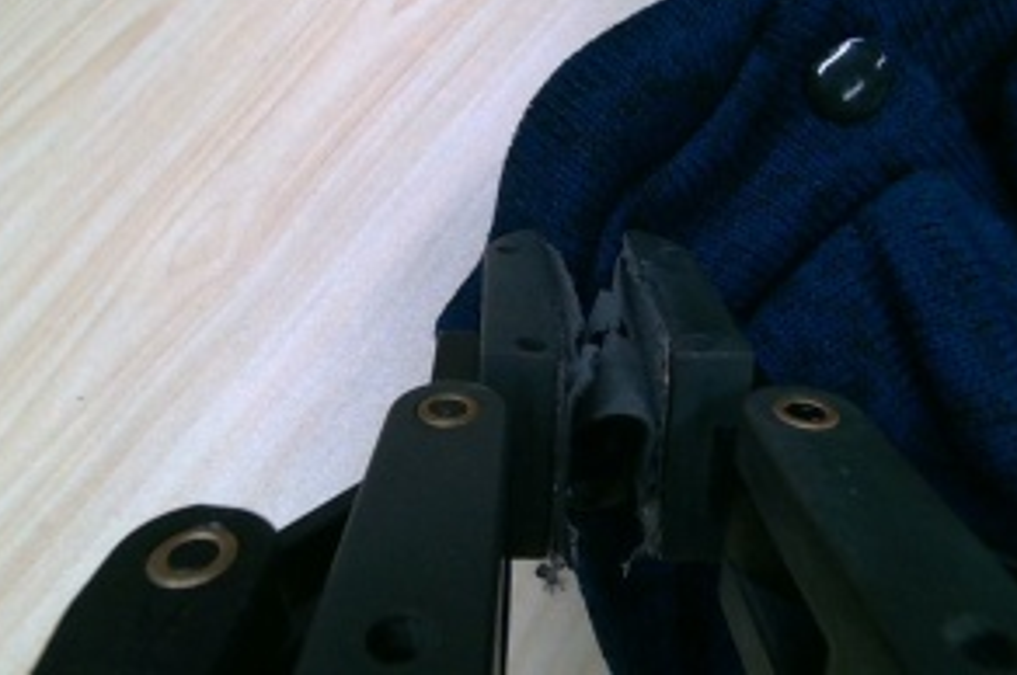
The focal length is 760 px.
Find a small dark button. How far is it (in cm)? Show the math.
Location: (848, 78)
Opposite edges: (821, 111), (881, 52)
Span in pixels = √((881 − 821)² + (111 − 52)²) = 84 px
Physical span ≈ 1.0 cm
Depth = focal length × physical span / span in pixels = 760 × 1.0 / 84 = 9.0 cm
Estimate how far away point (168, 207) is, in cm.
18.7
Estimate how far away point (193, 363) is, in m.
0.17
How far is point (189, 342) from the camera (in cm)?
17.4
